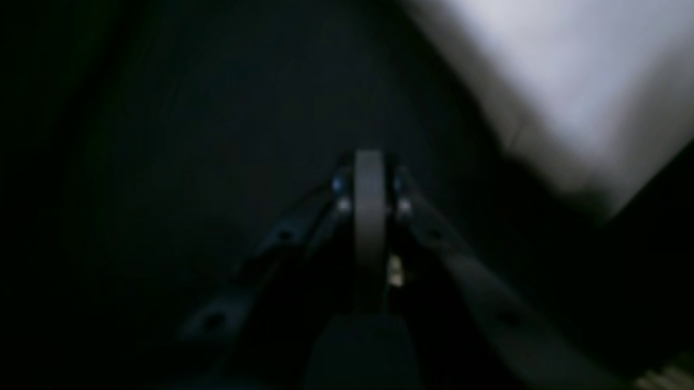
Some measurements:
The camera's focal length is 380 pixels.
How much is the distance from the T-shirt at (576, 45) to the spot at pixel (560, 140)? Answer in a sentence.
The estimated distance from the spot at pixel (560, 140) to the T-shirt at (576, 45) is 43mm.
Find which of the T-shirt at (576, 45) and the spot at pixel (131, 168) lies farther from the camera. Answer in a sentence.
Given the T-shirt at (576, 45) and the spot at pixel (131, 168), the farther one from the lens is the spot at pixel (131, 168).
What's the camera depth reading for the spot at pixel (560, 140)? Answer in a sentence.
In this image, the depth of the spot at pixel (560, 140) is roughly 166mm.
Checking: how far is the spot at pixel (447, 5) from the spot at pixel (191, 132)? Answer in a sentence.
A straight line from the spot at pixel (447, 5) to the spot at pixel (191, 132) would be 137mm long.
